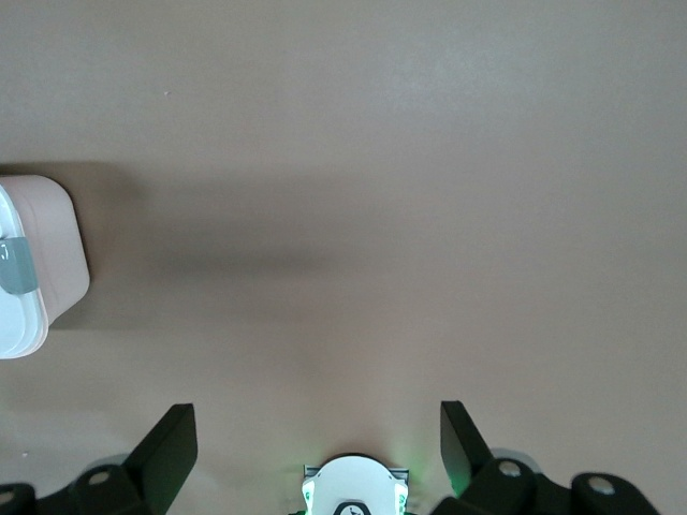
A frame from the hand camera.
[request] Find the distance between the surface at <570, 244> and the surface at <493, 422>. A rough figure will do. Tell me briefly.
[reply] Best guess: 0.32 metres.
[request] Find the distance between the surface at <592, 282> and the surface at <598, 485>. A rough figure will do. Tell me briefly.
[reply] Best guess: 0.59 metres.
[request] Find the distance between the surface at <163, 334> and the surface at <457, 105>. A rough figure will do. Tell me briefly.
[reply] Best guess: 0.56 metres.
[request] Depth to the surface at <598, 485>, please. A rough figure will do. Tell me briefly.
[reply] Maybe 0.09 metres.
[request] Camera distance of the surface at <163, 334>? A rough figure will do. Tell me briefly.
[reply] Estimated at 0.66 metres.
